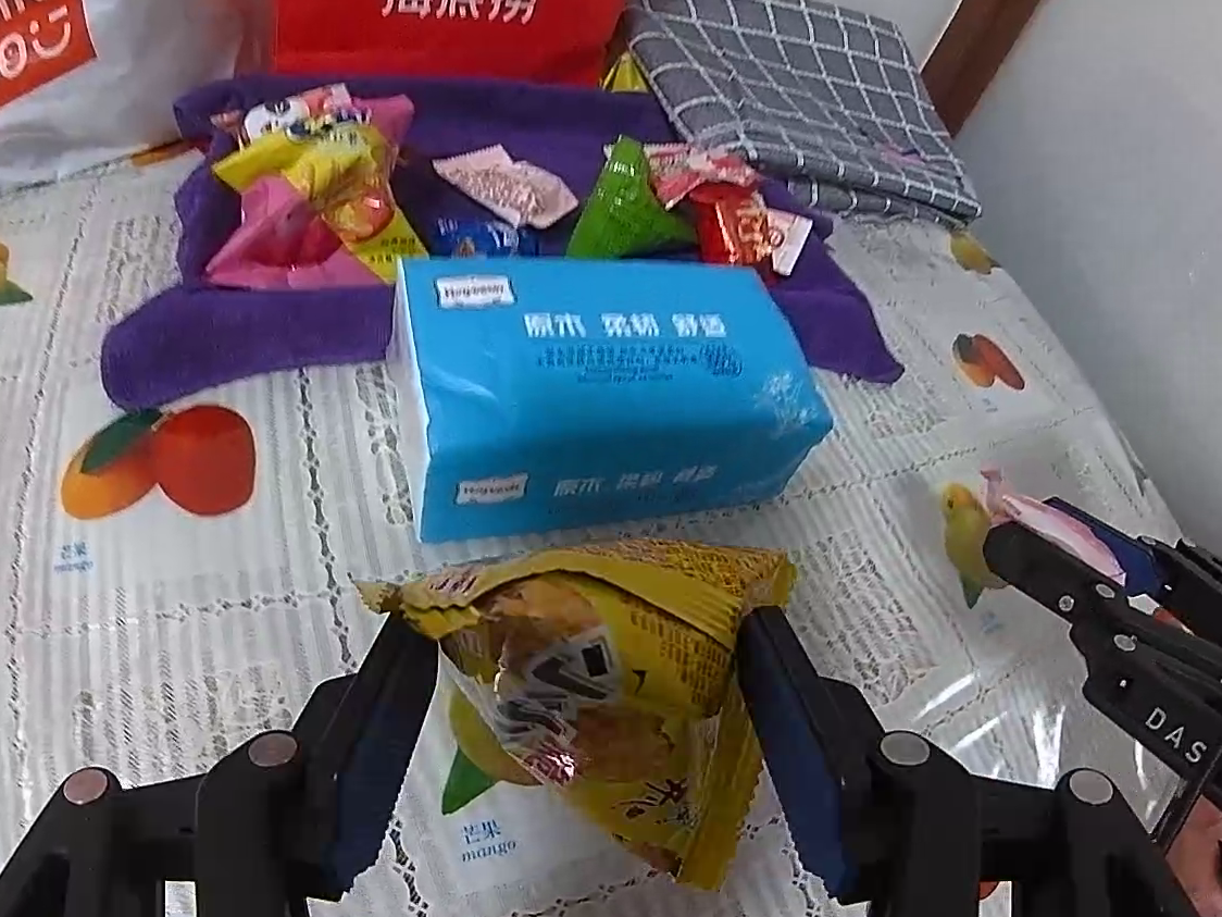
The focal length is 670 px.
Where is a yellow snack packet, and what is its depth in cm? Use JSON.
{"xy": [595, 657], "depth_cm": 9.4}
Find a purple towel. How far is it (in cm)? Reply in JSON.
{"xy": [196, 334], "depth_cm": 22.2}
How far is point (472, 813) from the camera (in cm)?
17.9
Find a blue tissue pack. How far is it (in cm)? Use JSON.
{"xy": [564, 393], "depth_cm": 21.1}
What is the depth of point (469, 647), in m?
0.096
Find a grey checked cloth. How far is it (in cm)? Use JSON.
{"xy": [818, 93], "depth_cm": 48.2}
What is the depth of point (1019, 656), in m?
0.265
